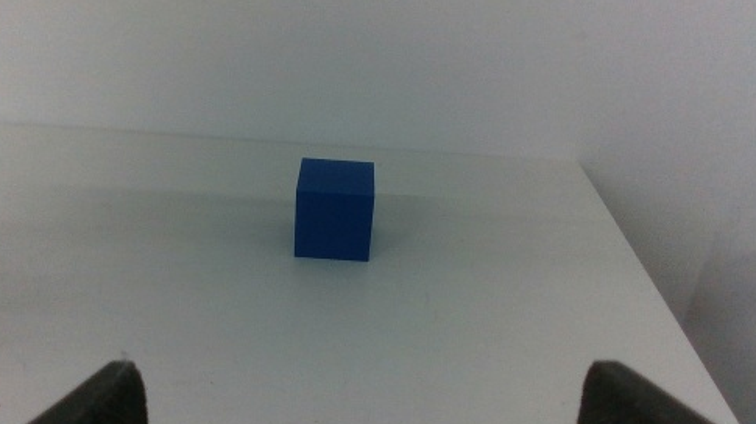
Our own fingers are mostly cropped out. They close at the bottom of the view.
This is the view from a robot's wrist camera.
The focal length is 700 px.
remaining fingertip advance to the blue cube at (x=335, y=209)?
The blue cube at (x=335, y=209) lies ahead of the gripper tips, along the gripper axis, by 33.3 cm.

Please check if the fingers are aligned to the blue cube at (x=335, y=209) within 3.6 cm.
nope

